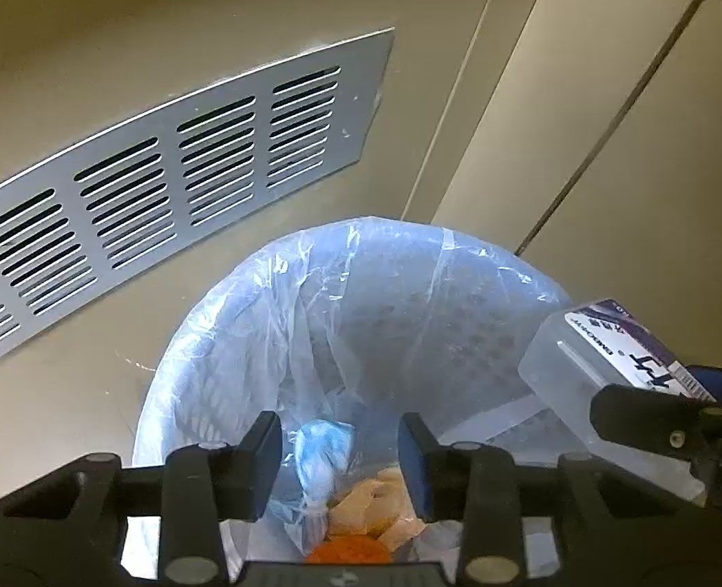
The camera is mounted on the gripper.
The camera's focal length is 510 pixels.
How far away does the spot at (630, 184) sit from the point where this was shot? No need to be exact.
Answer: 0.24 m.
How far away does the spot at (645, 91) sit from the point where this was shot? No need to be exact.
Answer: 0.21 m.
How far away does the spot at (304, 347) sit from the point where this was shot? No need to be exact.
Answer: 0.29 m.
How far away does the spot at (663, 156) sit from the point where this was shot? No need to be exact.
Answer: 0.22 m.
How far away does the spot at (215, 51) sit from the point where this was shot? No need to be exact.
Answer: 0.14 m.
